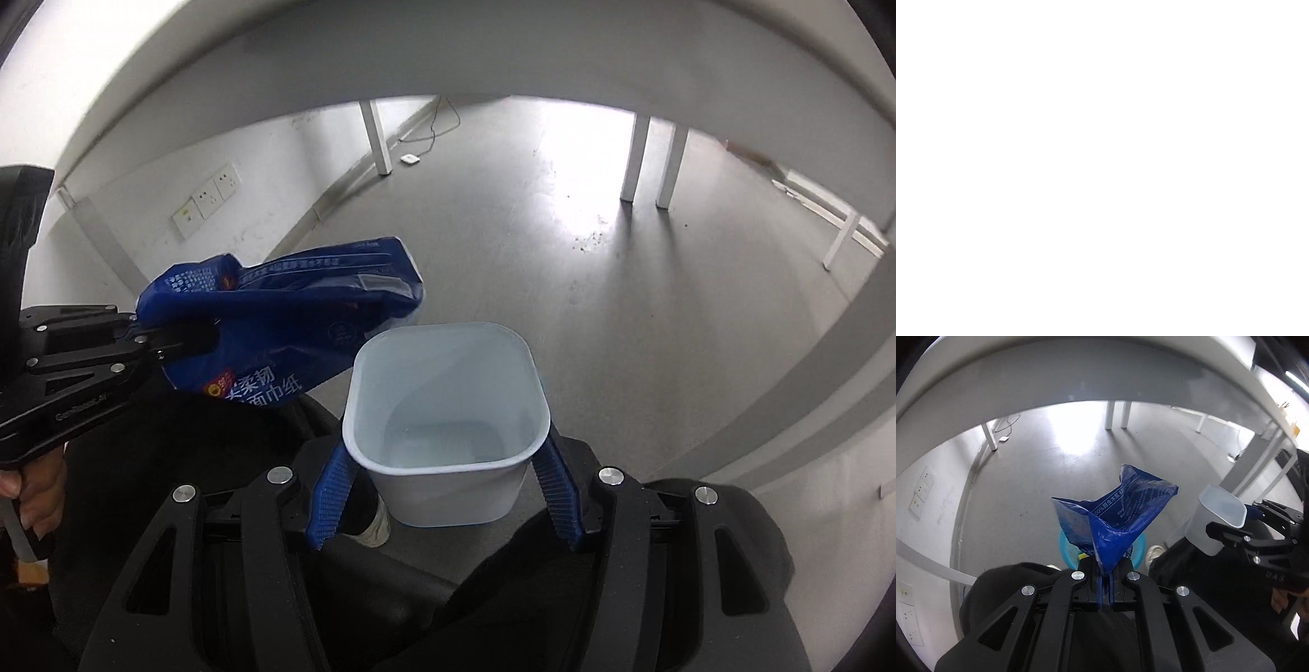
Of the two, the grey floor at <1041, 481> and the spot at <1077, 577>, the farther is the grey floor at <1041, 481>.
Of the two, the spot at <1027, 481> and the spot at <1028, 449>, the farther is the spot at <1028, 449>.
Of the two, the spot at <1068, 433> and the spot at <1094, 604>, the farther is the spot at <1068, 433>.
